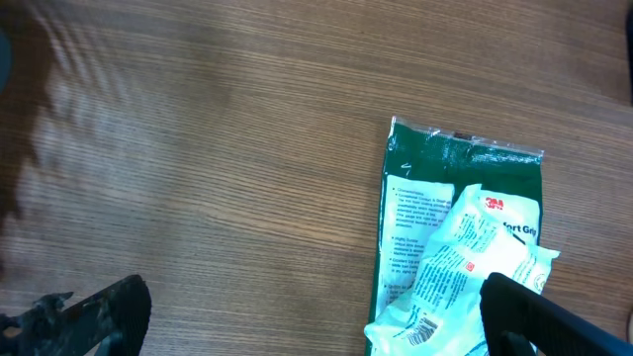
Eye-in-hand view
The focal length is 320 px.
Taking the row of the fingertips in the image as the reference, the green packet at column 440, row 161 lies above it.
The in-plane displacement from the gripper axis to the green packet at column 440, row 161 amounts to 9.6 cm to the right and 2.6 cm down.
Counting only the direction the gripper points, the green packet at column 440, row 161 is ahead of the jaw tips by 16.0 cm.
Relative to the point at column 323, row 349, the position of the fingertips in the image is higher.
